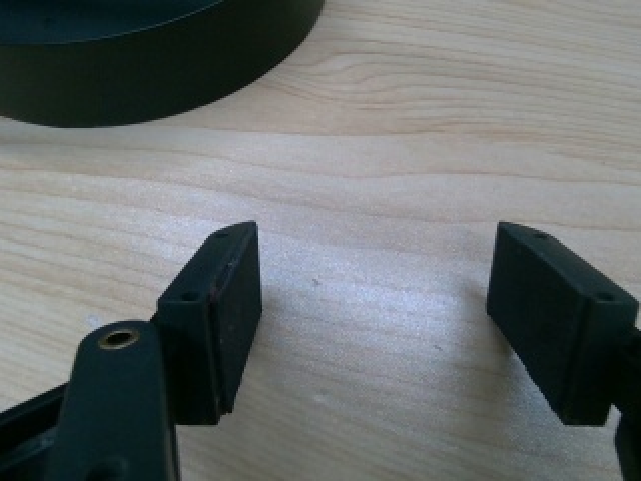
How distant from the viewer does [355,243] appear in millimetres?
115

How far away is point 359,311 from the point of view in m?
0.106

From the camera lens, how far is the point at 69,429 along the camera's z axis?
0.159 ft

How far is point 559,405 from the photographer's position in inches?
2.74

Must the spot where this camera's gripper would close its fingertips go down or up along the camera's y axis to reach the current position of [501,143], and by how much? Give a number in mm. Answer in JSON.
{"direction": "up", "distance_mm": 36}

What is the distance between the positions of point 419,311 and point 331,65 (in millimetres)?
92

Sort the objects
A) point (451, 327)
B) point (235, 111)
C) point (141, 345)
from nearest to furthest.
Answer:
point (141, 345), point (451, 327), point (235, 111)

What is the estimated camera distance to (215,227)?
0.119m

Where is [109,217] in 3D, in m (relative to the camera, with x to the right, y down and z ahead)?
(-0.058, -0.006, 0.122)

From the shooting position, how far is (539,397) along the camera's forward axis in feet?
0.310

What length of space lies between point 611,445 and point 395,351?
0.162 feet

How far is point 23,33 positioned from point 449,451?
19.2 cm

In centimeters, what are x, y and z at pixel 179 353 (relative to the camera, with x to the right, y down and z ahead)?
(-2.1, 1.7, 6.7)

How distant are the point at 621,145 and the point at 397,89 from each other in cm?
7.2

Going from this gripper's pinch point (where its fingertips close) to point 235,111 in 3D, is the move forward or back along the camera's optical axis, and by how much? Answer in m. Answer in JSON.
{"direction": "forward", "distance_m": 0.028}

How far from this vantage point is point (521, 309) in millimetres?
81

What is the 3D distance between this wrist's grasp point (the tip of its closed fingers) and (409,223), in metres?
0.016

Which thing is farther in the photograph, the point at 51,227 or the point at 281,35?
the point at 281,35

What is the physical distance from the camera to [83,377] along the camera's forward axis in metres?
0.056

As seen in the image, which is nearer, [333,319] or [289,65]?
[333,319]

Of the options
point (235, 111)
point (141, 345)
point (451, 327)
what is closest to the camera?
point (141, 345)

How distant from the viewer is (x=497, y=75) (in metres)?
0.145

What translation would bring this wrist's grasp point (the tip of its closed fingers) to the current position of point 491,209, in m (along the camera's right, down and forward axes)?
(0.034, -0.015, 0.007)

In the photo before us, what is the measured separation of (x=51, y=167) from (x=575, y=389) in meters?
0.144

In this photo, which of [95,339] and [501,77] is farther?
[501,77]

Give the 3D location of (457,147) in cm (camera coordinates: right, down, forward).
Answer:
(4.2, -2.8, 13.0)
